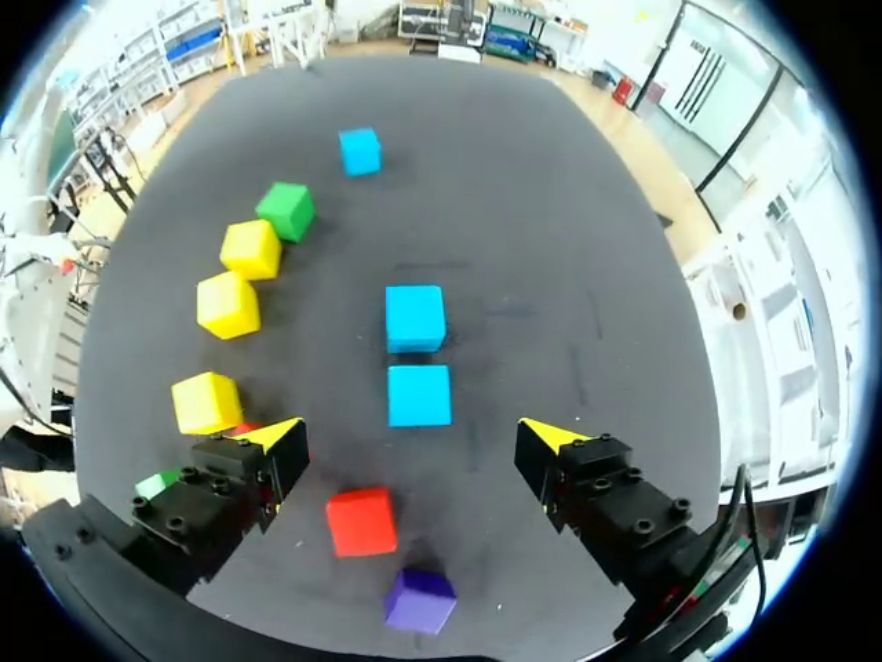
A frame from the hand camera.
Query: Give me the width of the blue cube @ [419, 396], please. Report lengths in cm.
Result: The blue cube @ [419, 396]: about 3.0 cm.
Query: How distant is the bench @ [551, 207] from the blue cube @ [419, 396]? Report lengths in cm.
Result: About 21.2 cm.
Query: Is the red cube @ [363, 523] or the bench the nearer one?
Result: It's the red cube.
